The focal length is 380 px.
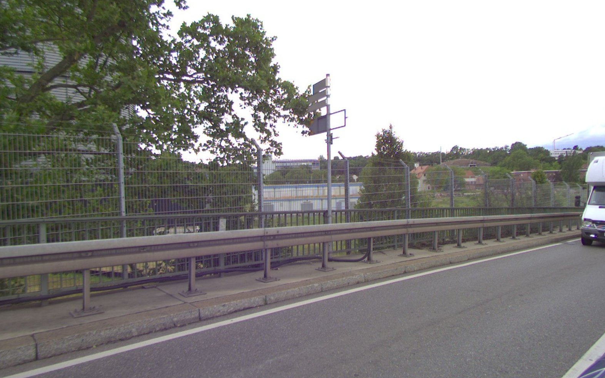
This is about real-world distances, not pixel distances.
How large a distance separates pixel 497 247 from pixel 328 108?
6318mm

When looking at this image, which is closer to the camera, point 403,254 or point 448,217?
point 403,254

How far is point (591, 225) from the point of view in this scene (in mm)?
13011

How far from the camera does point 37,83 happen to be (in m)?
7.06

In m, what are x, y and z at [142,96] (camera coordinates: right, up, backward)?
(-3.07, 1.71, -7.19)

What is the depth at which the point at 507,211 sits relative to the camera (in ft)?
47.1

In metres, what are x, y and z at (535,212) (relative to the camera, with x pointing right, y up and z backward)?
(8.25, -0.80, -14.16)

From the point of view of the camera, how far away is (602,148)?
577 inches

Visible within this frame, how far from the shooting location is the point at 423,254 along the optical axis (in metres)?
8.73

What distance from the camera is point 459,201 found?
1245cm

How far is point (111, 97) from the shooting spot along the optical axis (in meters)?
7.20

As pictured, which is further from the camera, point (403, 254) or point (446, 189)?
point (446, 189)

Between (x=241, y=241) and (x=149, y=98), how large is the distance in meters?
3.67

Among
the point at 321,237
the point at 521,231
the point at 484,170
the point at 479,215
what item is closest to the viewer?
the point at 321,237

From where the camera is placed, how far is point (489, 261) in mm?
8945

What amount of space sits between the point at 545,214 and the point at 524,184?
67.1 inches

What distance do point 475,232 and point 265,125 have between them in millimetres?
7397

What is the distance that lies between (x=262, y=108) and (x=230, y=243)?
19.1 feet

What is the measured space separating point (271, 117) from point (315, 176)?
4.89 m

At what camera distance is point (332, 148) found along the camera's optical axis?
25.9 feet

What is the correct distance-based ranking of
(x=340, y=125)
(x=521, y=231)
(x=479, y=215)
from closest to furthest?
(x=340, y=125) < (x=479, y=215) < (x=521, y=231)

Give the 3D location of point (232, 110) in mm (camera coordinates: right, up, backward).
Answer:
(-1802, 1935, -9674)

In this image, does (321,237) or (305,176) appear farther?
(305,176)
